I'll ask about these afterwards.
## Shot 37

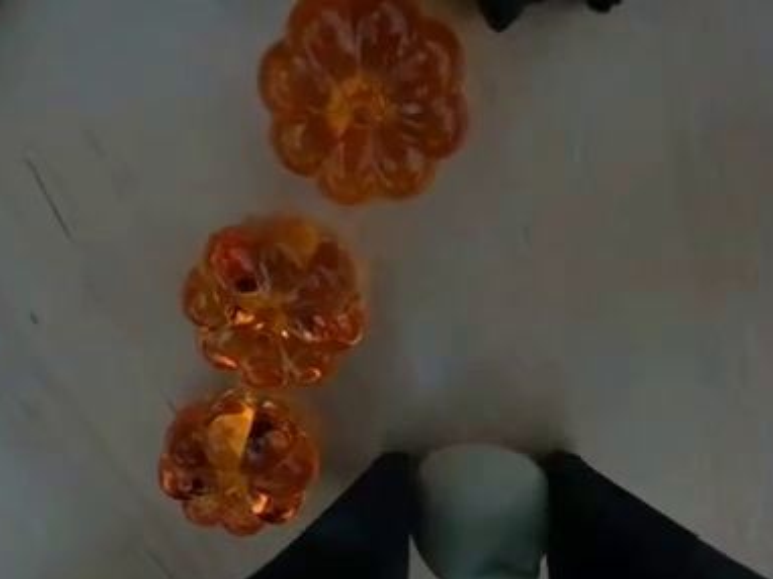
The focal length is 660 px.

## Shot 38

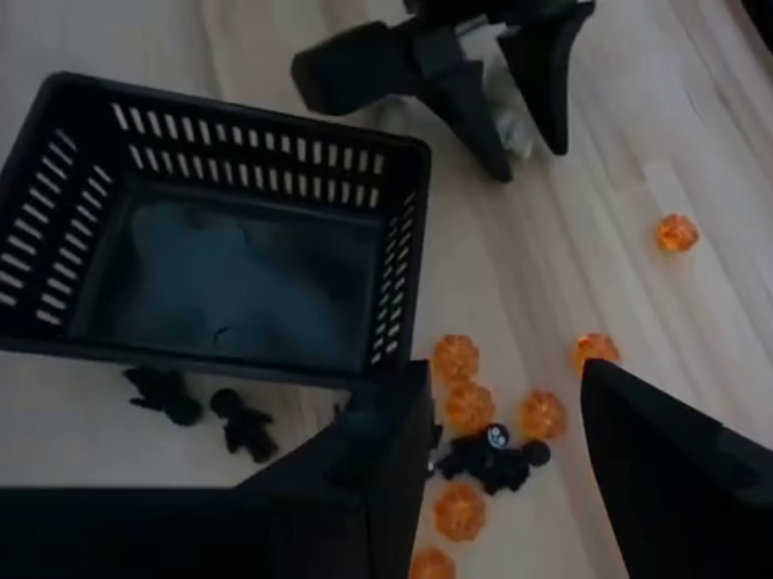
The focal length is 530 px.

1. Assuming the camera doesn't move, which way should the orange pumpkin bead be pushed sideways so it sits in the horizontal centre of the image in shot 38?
Left
